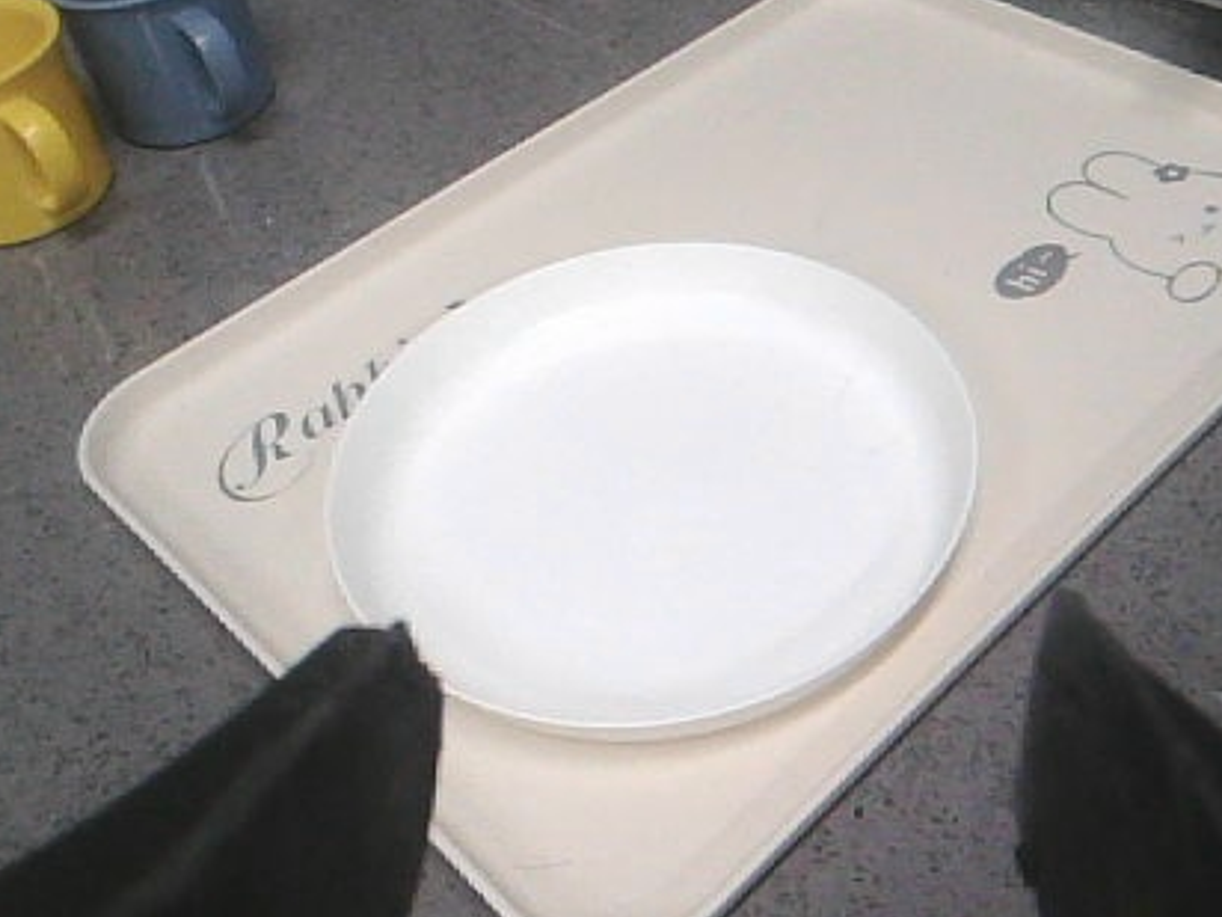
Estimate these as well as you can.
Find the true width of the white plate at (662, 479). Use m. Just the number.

0.183

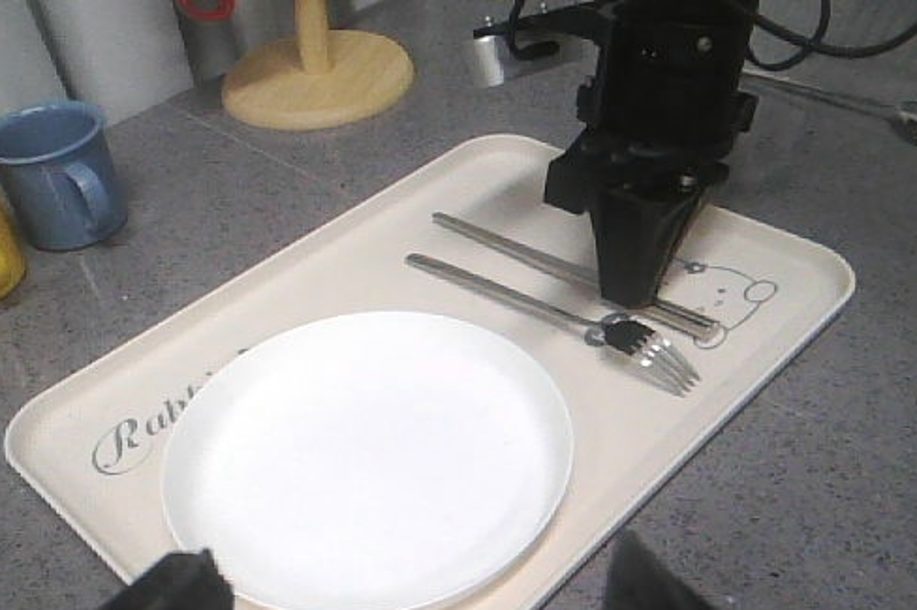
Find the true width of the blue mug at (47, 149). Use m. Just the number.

0.064

